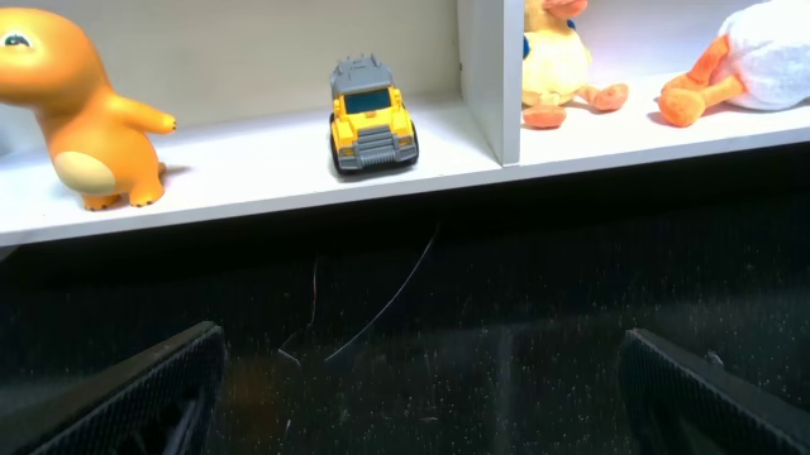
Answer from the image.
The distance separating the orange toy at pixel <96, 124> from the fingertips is 299mm.
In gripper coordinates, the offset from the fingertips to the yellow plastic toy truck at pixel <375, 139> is 28mm to the left, 3mm up and 209mm forward.
